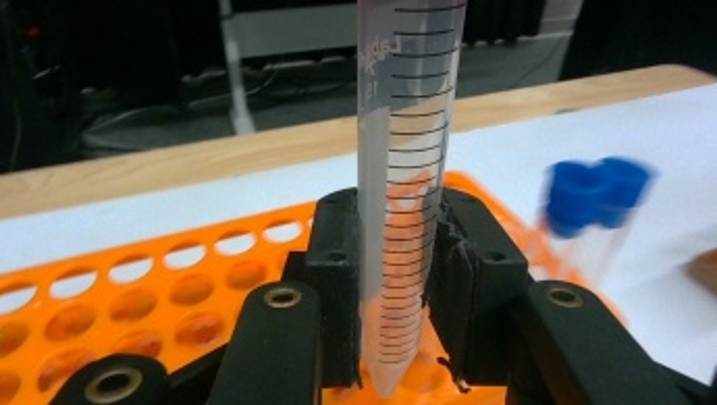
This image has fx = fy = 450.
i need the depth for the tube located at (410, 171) 7cm
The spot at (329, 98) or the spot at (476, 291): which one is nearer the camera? The spot at (476, 291)
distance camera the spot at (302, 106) 184cm
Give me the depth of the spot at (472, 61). 228cm
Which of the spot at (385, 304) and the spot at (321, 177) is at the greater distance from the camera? The spot at (321, 177)
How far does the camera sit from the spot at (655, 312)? 24cm
